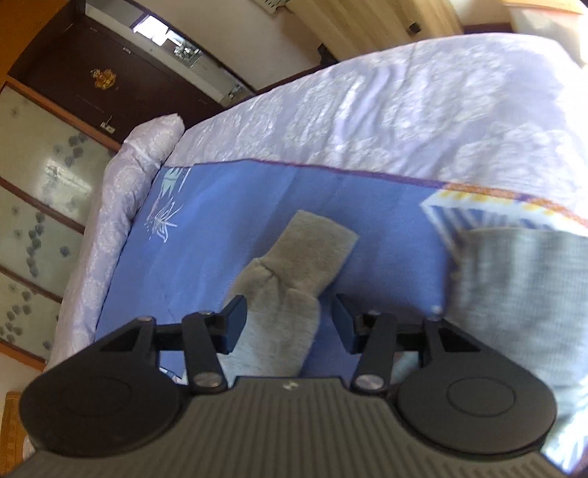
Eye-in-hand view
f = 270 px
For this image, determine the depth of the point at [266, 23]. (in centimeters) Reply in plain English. The camera is 111.4 cm from the point at [266, 23].
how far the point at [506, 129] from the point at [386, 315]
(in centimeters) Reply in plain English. About 13.5 cm apart.
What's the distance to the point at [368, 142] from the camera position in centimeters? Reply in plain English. The point at [368, 142] sits about 20.3 cm away.
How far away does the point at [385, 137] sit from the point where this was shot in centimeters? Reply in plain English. 19.3 cm, roughly.
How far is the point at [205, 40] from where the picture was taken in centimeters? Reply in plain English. Somewhere near 139.1 cm.
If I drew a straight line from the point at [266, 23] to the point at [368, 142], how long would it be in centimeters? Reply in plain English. Estimated: 138.5 cm.
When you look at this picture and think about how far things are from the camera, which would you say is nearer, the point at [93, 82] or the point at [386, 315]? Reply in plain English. It looks like the point at [386, 315] is nearer.
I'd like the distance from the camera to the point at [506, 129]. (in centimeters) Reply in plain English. I'd estimate 11.7 cm.
